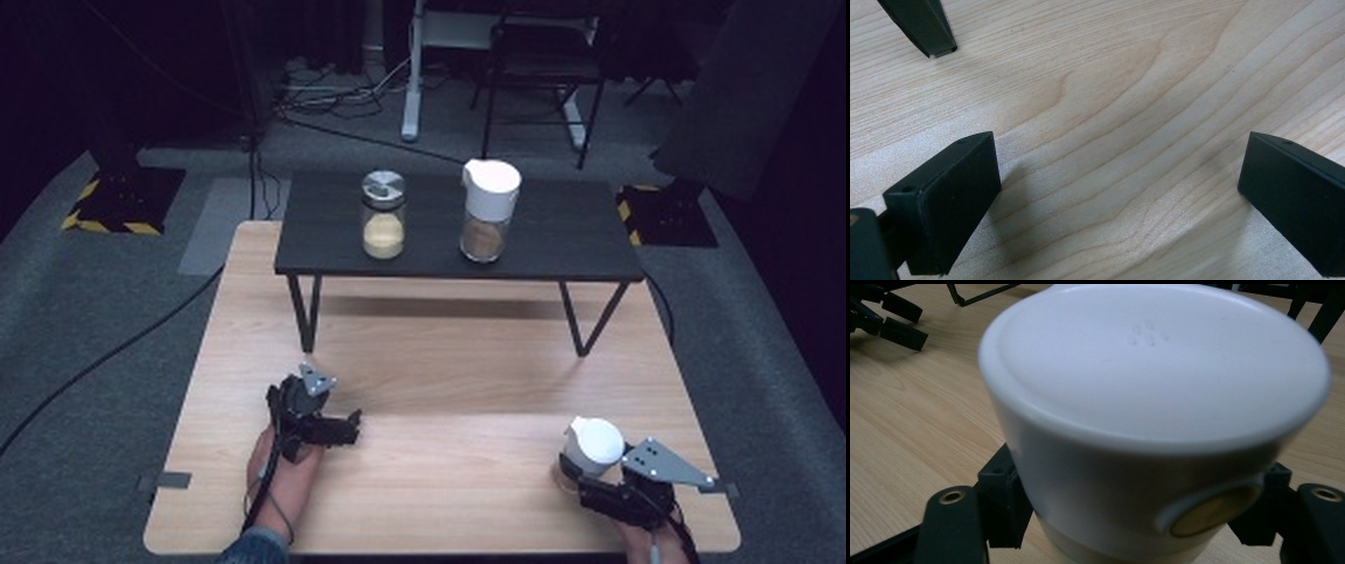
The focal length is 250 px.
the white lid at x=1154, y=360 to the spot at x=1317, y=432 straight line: 234 millimetres
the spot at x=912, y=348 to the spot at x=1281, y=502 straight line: 363 millimetres
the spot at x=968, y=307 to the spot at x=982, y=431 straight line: 285 millimetres
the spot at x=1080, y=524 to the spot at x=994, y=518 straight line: 26 millimetres
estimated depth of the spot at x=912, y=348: 292 millimetres
